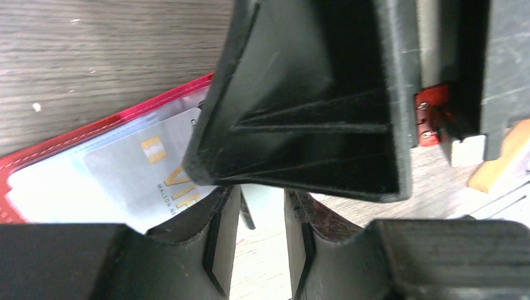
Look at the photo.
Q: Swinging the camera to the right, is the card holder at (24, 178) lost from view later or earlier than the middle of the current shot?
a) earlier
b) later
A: a) earlier
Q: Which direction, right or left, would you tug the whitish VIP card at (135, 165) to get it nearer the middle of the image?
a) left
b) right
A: b) right
